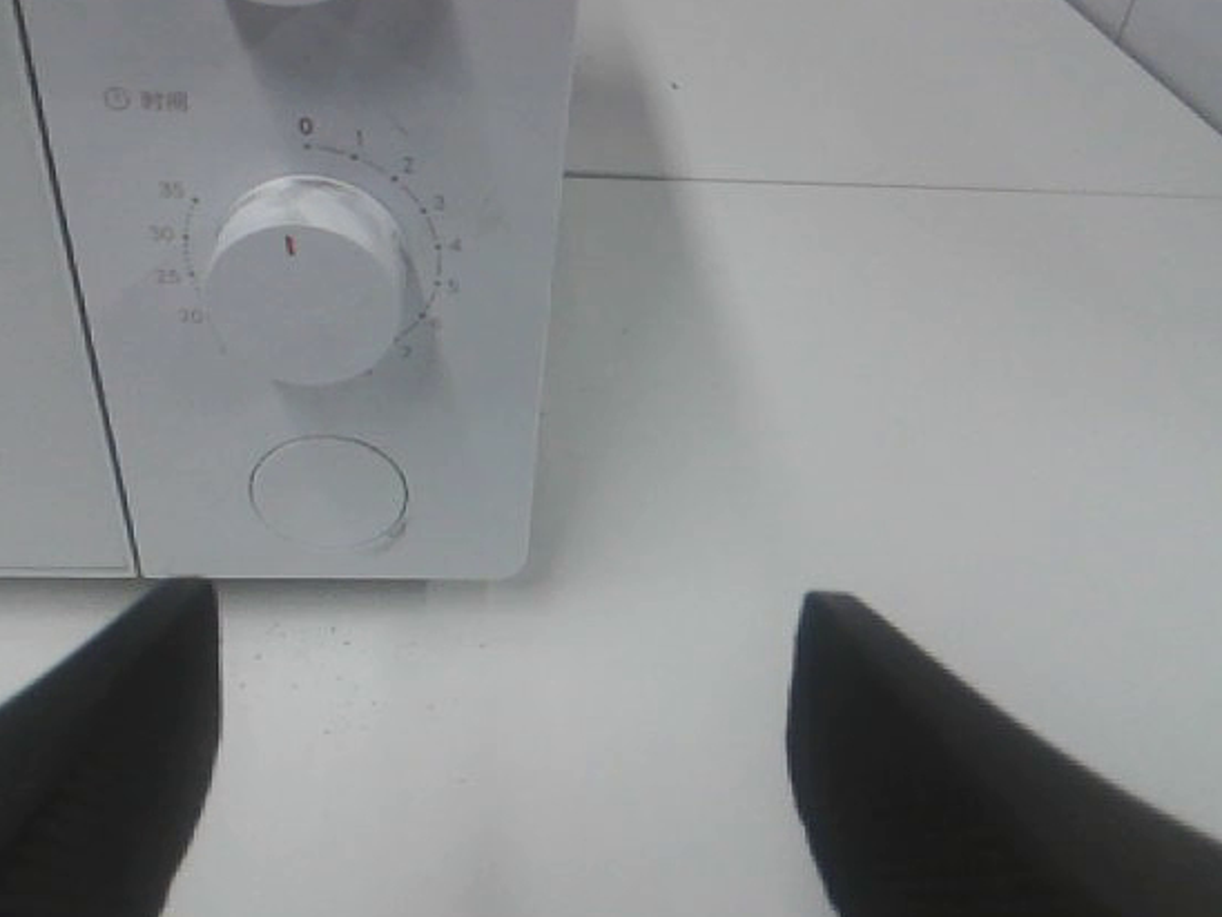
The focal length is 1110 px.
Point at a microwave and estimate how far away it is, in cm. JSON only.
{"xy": [186, 166], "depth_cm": 19.8}
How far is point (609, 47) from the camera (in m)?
0.584
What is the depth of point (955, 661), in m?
0.279
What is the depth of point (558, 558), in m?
0.297
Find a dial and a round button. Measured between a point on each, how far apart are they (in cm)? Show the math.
Dial: pixel (304, 280), depth ≈ 19.6 cm
Round button: pixel (328, 491), depth ≈ 24.5 cm
Offset across the image ≈ 4.3 cm
Depth offset = 24.5 - 19.6 = 4.9 cm
Distance = √(offset across the image² + depth offset²) = √(4.3² + 4.9²) = 6.5 cm
